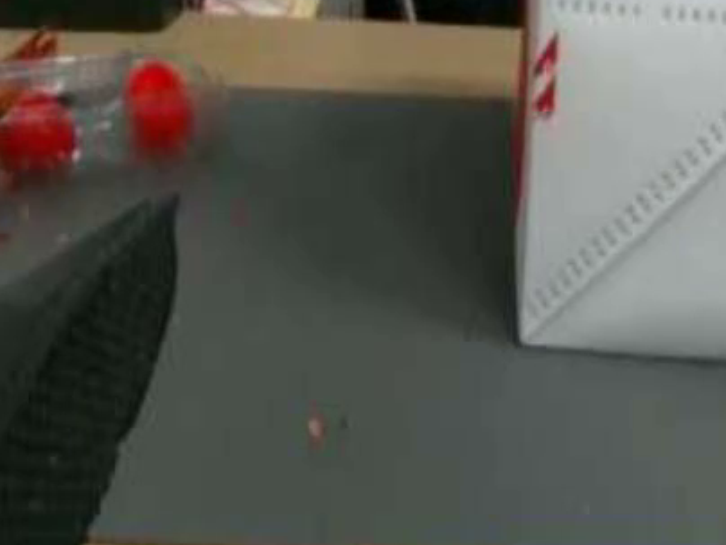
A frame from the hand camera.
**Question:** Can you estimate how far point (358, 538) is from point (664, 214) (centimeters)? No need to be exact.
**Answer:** 14

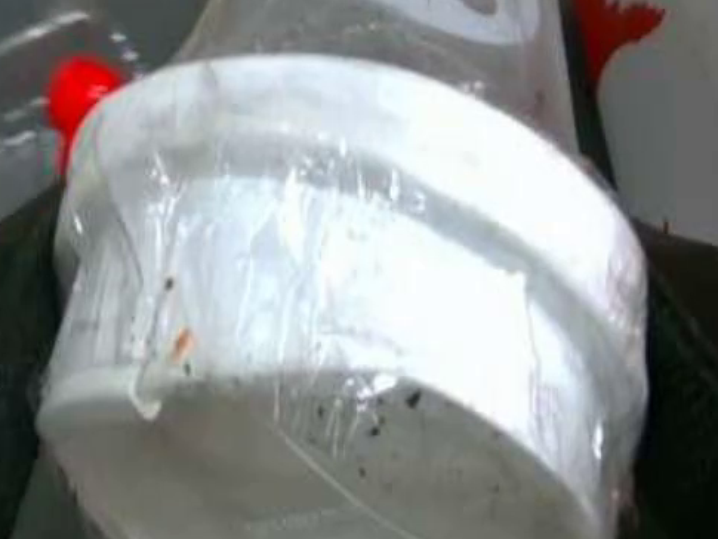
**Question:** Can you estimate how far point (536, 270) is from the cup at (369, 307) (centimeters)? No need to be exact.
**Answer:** 2

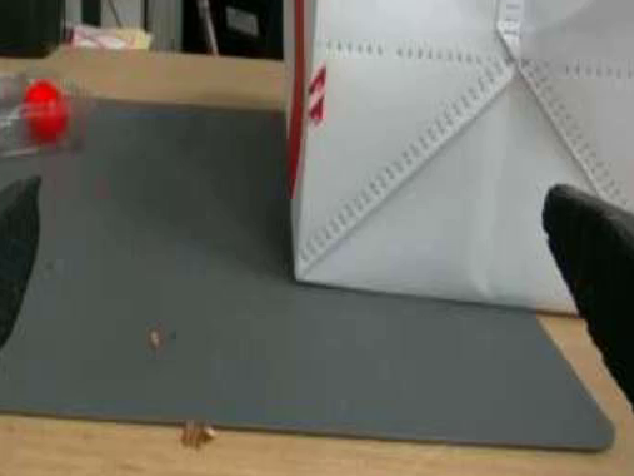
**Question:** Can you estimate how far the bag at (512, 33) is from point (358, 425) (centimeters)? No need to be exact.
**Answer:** 15

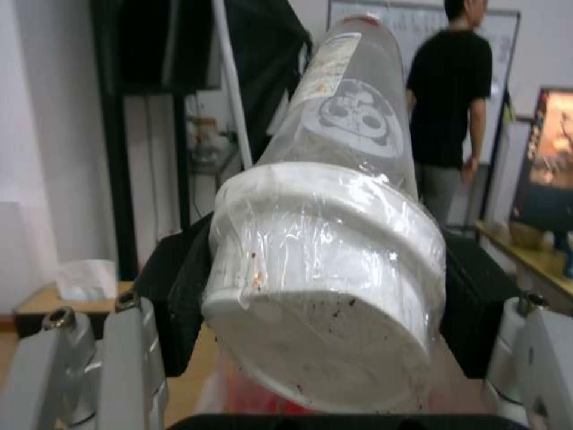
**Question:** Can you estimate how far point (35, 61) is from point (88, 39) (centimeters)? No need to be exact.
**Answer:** 17

